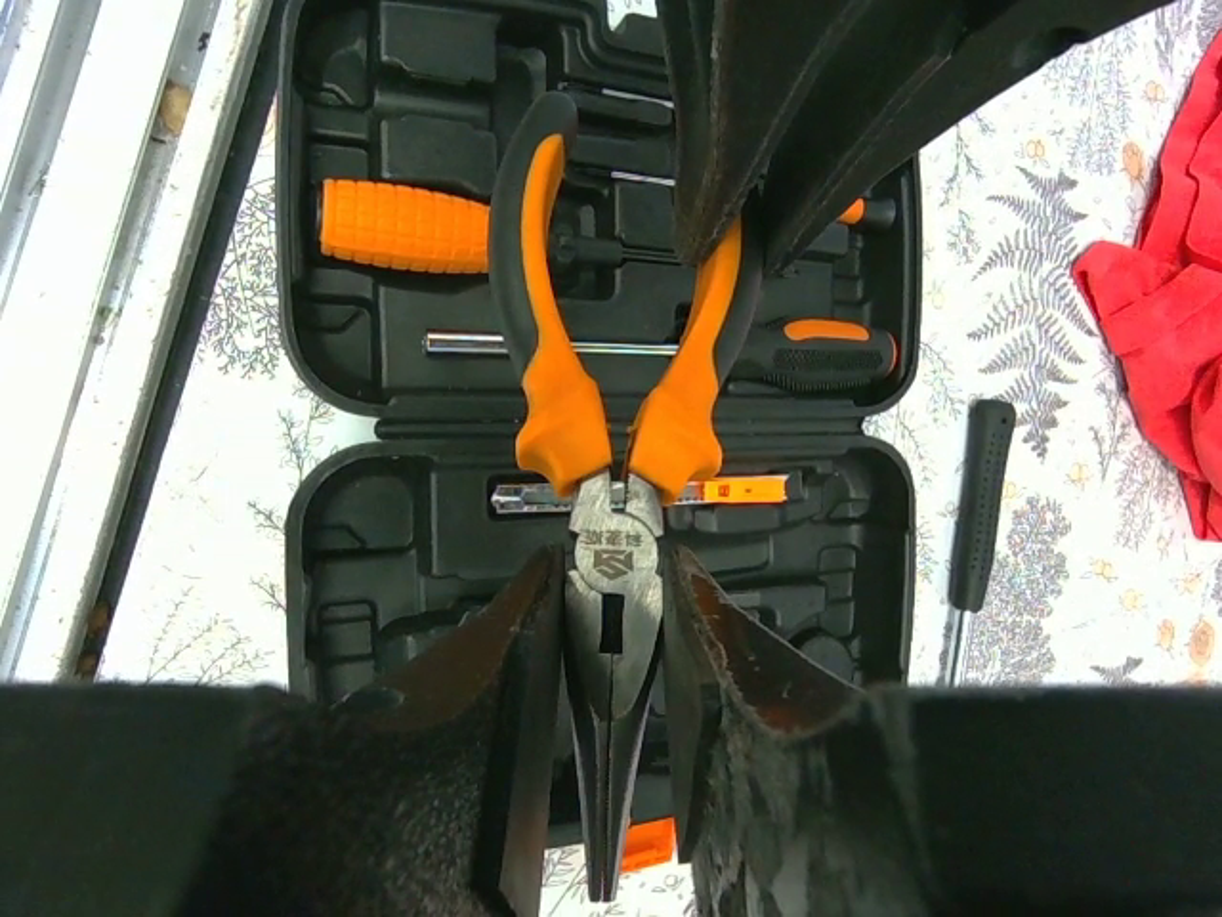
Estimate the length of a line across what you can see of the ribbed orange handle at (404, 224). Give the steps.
True size ≈ 2.5 cm
Endpoints: (399, 267), (409, 188)
Size in the image = √((409 - 399)² + (267 - 188)²) = 80 px
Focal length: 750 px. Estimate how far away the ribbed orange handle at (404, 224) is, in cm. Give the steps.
Distance from the camera = focal length × true size / size in the image = 750 × 2.5 / 80 = 23.4 cm
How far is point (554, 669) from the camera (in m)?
0.127
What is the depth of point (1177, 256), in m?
0.419
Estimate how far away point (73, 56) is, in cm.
22.7
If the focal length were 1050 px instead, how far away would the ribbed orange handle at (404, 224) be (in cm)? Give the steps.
Distance from the camera = focal length × true size / size in the image = 1050 × 2.5 / 80 = 32.8 cm
